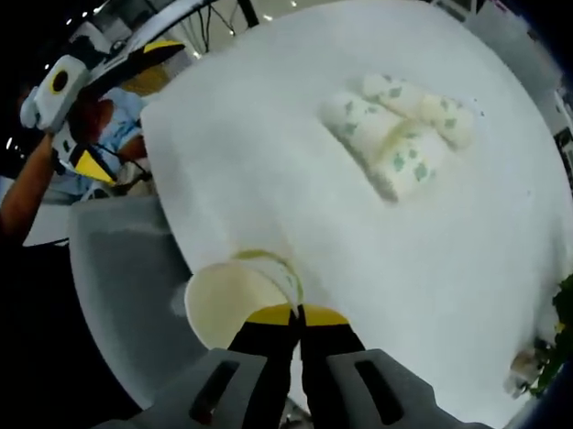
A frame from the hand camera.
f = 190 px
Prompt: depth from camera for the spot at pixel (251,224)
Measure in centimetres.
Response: Roughly 24.4 cm.

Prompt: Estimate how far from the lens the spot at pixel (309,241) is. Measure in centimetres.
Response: 22.9 cm or so.

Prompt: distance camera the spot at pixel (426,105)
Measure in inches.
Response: Approximately 6.9 in.

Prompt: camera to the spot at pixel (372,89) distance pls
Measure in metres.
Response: Its depth is about 0.191 m.

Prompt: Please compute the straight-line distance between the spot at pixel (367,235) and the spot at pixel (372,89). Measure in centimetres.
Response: It comes to 18.6 cm.

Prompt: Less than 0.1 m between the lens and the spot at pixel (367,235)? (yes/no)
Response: no

